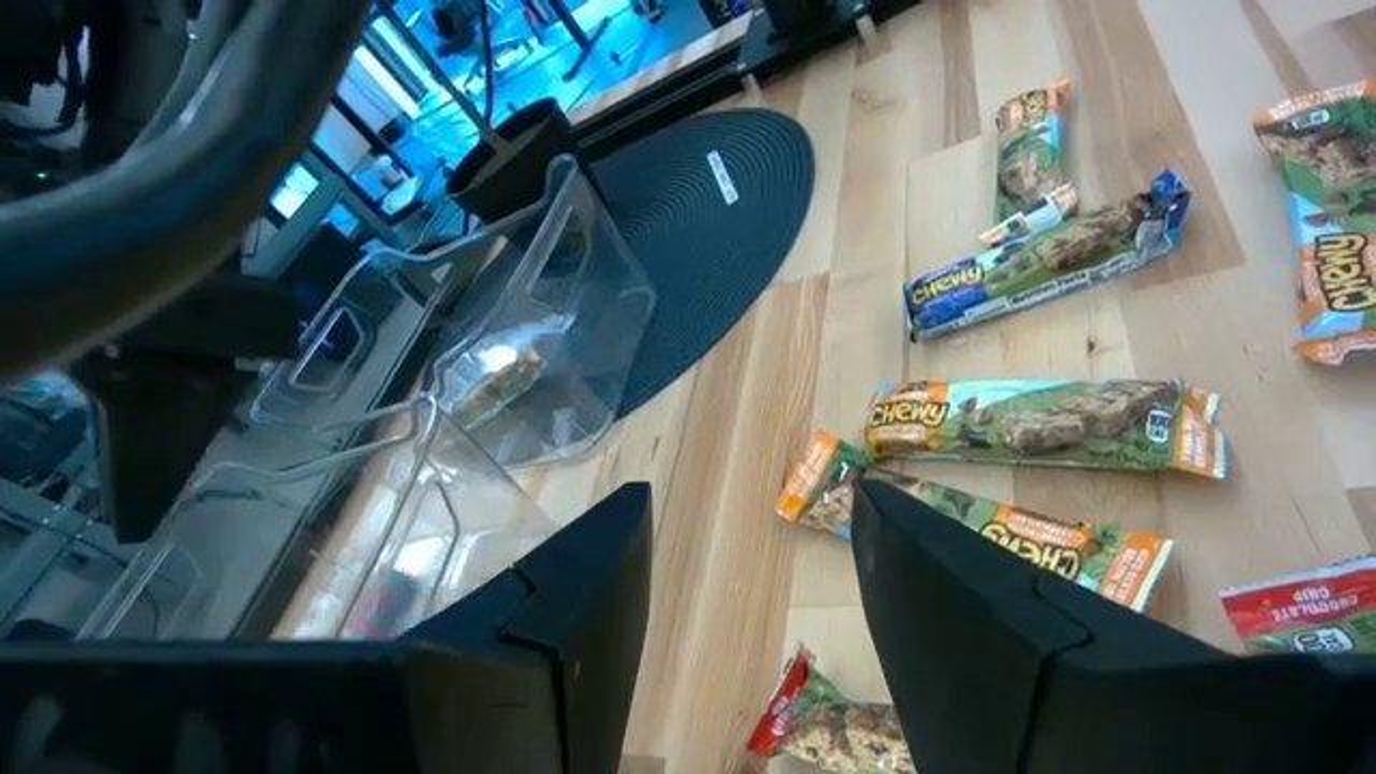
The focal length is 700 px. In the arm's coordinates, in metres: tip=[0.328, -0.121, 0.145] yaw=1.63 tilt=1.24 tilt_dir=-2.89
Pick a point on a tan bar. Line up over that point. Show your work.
Tan bar: at (499, 373)
Where the gripper would land: below the picture
Gap right in the picture ≈ -0.166 m
Gap up in the picture ≈ 0.204 m
Picture right, in the arm's axes = (cos(yaw), sin(yaw)) = (cos(1.63), sin(1.63)) = (-0.059, 0.998)
Picture up, in the arm's axes = (-sin(yaw), cos(yaw)) = (-0.998, -0.059)
Move = gap right × picture right + gap up × picture up = -0.166 × (-0.059, 0.998) + 0.204 × (-0.998, -0.059) = (-0.194, -0.178) m
New position = tip + move = (0.328, -0.121) + (-0.194, -0.178) = (0.134, -0.299) m
Distance to move = √((-0.194)² + (-0.178)²) = 0.263 m
Lined up already (within 0.02 m)? 0.263 ≥ 0.02, so no
